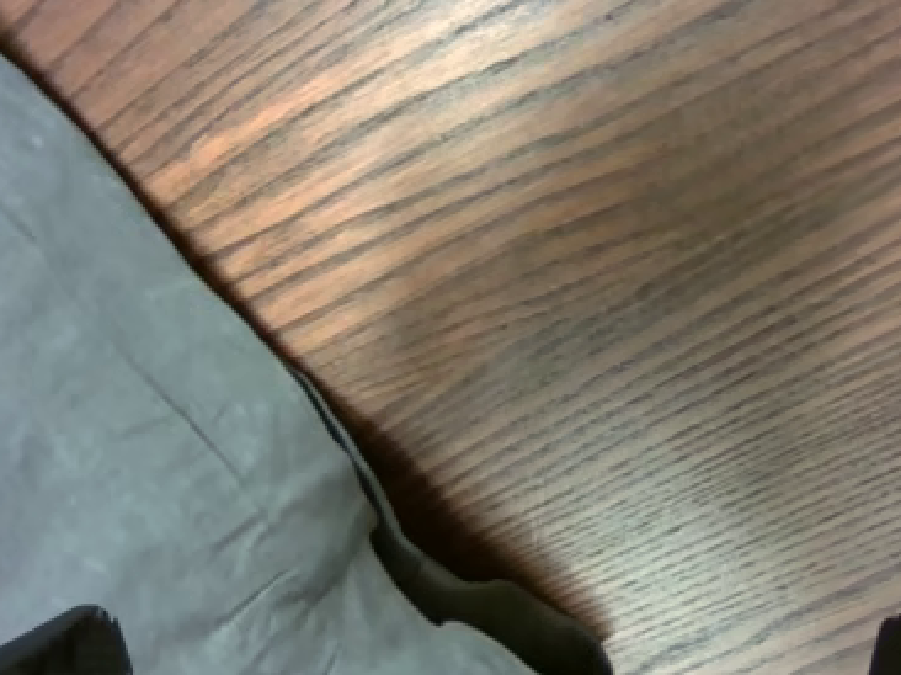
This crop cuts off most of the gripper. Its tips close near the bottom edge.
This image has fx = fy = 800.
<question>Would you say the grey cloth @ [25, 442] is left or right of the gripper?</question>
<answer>Aligning the TCP with the grey cloth @ [25, 442] requires a shift to the left.</answer>
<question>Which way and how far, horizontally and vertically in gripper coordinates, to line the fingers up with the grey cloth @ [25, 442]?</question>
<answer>Aligning the claw with the grey cloth @ [25, 442] in the gripper frame takes 12.6 cm left and 3.6 cm down.</answer>
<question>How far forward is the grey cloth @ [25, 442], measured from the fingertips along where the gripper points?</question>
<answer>The gripper's remaining advance to be level with the grey cloth @ [25, 442] is 11.0 cm.</answer>
